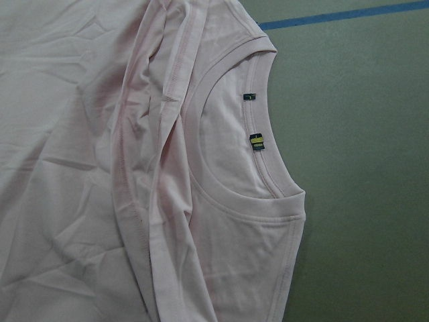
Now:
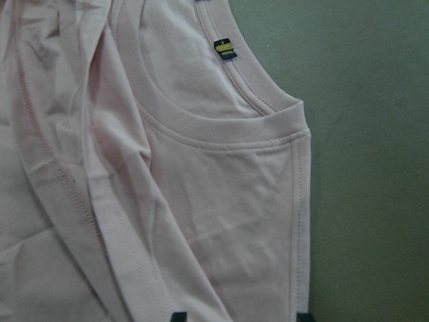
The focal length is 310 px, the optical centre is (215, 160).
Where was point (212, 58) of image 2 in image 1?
[246, 147]
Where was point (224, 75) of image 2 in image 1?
[252, 162]
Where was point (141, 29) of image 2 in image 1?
[202, 116]
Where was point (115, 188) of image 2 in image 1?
[165, 231]
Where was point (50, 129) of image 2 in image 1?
[133, 182]
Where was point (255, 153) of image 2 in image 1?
[261, 225]
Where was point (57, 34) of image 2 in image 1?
[147, 113]
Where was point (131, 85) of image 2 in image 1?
[188, 158]
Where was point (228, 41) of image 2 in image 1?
[260, 136]
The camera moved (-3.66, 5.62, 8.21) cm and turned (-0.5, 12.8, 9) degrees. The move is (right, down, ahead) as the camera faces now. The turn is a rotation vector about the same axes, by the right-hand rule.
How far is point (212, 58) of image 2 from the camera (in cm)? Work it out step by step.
Match in image 1: (246, 147)
Lens distortion: small
With the camera's turn undone = (246, 147) rotated by (0.5, -12.8, -9) degrees = (174, 145)
Parallax in y = 145 - 58 = 87 px
Pixels from centre = 145 - 160 = -15 px
Depth = (focal length * move down - pixels from centre * move ahead) / parallax = (310 * 5.62 - (-15) * 8.21) / 87 = (1742.2 - (-123.15)) / 87 = 1865.35 / 87 = 21.4 cm
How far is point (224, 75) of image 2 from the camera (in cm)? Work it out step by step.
Match in image 1: (252, 162)
Lens distortion: small
With the camera's turn undone = (252, 162) rotated by (0.5, -12.8, -9) degrees = (182, 159)
Parallax in y = 159 - 75 = 84 px
Pixels from centre = 159 - 160 = -1 px
Depth = (focal length * move down - pixels from centre * move ahead) / parallax = (310 * 5.62 - (-1) * 8.21) / 84 = (1742.2 - (-8.21)) / 84 = 1750.41 / 84 = 20.8 cm
